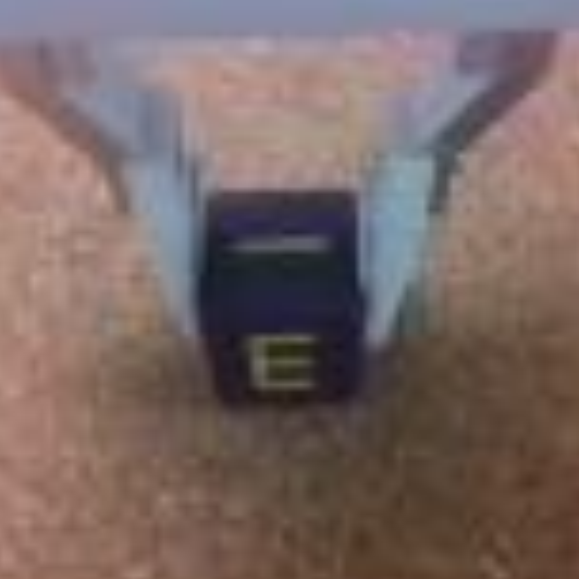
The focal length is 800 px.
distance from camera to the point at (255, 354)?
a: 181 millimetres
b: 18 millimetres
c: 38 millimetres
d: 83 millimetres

a

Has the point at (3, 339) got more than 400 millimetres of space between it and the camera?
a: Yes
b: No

b

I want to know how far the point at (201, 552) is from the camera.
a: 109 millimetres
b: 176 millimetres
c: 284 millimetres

b

